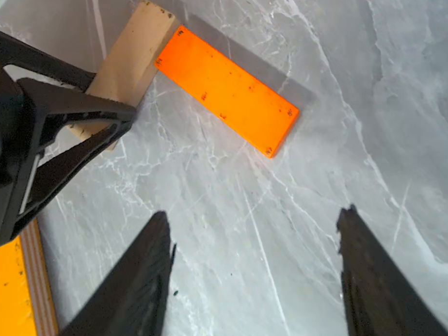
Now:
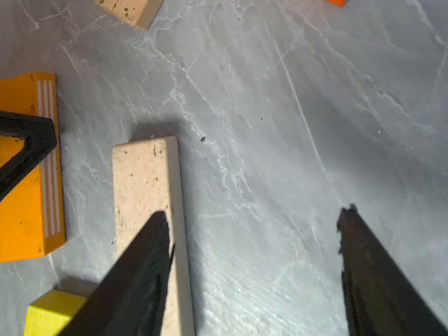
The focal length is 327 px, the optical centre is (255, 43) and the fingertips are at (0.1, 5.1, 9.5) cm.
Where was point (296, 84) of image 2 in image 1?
[263, 240]
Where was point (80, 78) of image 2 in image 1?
[65, 221]
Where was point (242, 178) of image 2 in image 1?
out of view
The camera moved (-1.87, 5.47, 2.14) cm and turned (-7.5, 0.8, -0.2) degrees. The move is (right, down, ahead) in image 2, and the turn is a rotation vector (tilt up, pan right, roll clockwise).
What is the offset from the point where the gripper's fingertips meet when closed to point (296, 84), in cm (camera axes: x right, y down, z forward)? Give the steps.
Same point in image 1: (263, 240)
Lens distortion: small, but non-square pixels can throw off triangulation
Depth: about 16.3 cm
Right of the camera: about 2.0 cm
Down from the camera: about 1.9 cm
From the fingertips = (right, down, depth) - fingertips = (2.0, 1.9, 16.3) - (0.1, 5.1, 9.5) = (1.9, -3.2, 6.8) cm
Is that point where the fingertips would close? no
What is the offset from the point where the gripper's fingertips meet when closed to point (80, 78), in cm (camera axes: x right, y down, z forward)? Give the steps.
Same point in image 1: (65, 221)
Lens distortion: small, but non-square pixels can throw off triangulation
Depth: about 18.6 cm
Right of the camera = (x - centre x) * depth / focal length = (80 - 255) * 18.6 / 327 = -10.0 cm
Down from the camera = (y - centre y) * depth / focal length = (78 - 43) * 18.6 / 327 = 2.0 cm
From the fingertips = (right, down, depth) - fingertips = (-10.0, 2.0, 18.6) - (0.1, 5.1, 9.5) = (-10.1, -3.1, 9.1) cm
Is that point where the fingertips would close? no
